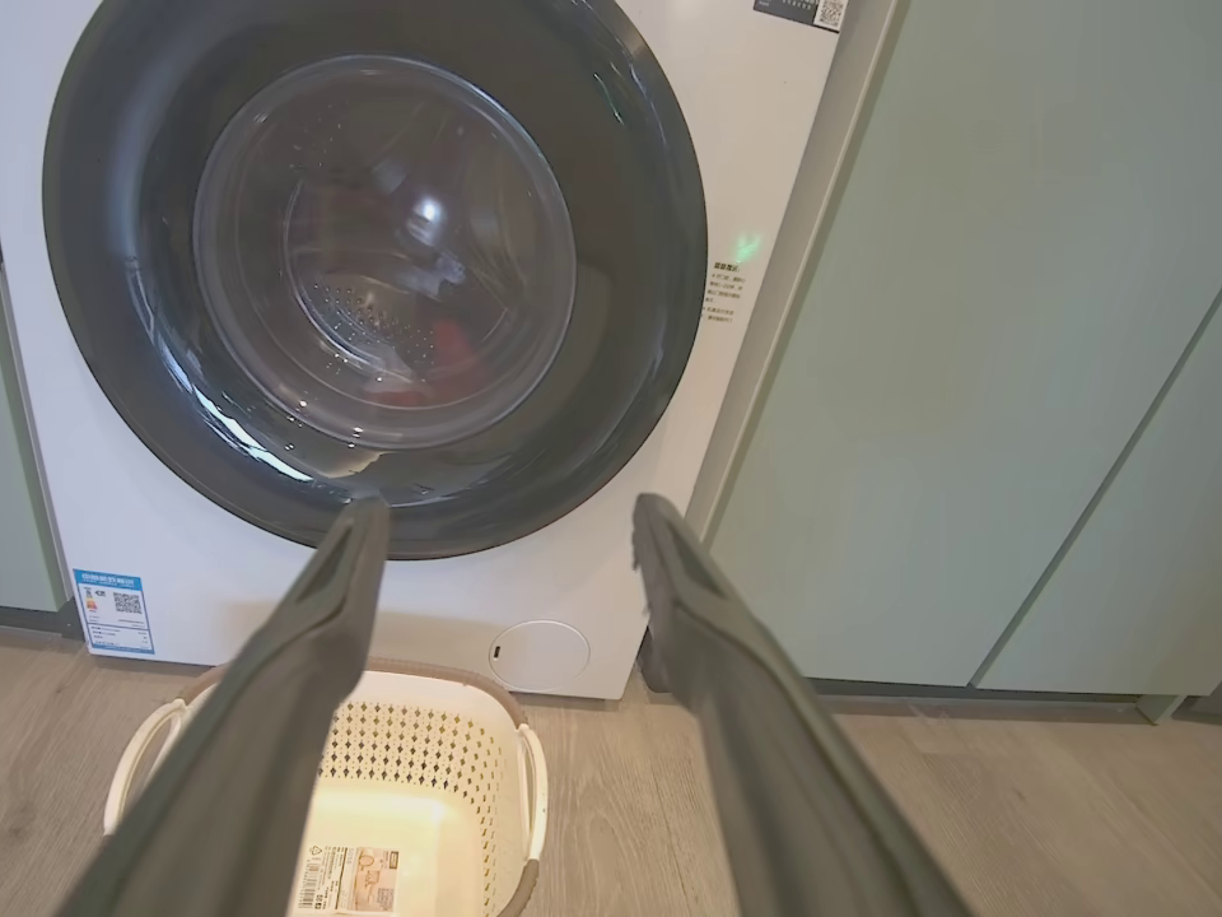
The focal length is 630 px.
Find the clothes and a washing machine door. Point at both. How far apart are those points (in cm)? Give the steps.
Clothes: pixel (451, 352), depth ≈ 54.0 cm
Washing machine door: pixel (373, 255), depth ≈ 50.9 cm
Offset in the image plane ≈ 9.5 cm
Depth offset = 54.0 − 50.9 = 3.1 cm
Distance = √(offset in the image plane² + depth offset²) = √(9.5² + 3.1²) = 10.0 cm
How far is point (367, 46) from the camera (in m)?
0.428
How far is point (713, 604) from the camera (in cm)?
8.1
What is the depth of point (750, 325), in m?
0.529
